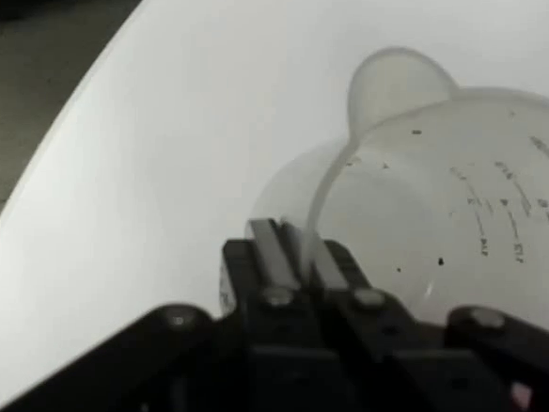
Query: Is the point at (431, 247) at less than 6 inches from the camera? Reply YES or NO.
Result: NO
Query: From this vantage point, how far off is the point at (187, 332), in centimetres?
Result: Its depth is about 11.6 centimetres.
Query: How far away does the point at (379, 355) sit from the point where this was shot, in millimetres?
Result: 117 millimetres.
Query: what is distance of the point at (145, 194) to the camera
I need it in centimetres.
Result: Roughly 23.9 centimetres from the viewpoint.
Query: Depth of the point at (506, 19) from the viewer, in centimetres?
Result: 27.3 centimetres, roughly.
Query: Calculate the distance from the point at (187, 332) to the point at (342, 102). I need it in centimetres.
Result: About 15.8 centimetres.
